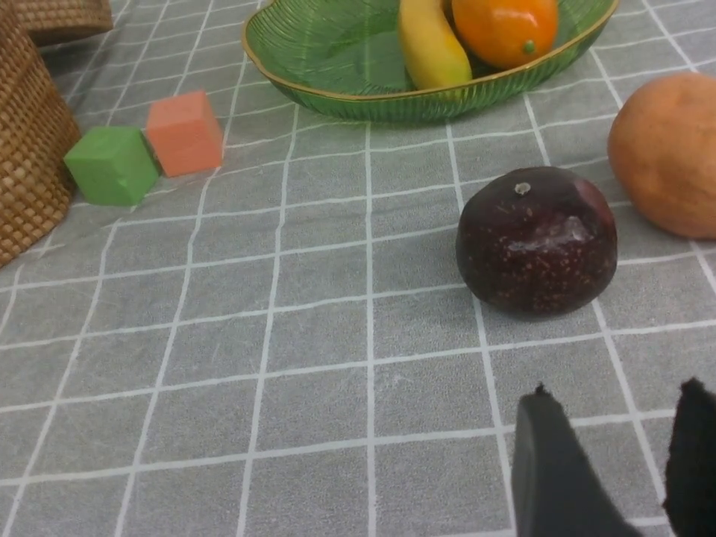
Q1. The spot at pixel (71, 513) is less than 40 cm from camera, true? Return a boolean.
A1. true

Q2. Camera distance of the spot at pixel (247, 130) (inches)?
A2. 17.9 in

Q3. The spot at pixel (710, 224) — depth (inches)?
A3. 11.1 in

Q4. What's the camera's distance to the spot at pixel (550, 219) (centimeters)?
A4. 25.8 cm

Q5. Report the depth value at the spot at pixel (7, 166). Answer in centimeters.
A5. 37.9 cm

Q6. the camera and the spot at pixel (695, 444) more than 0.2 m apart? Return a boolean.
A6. false

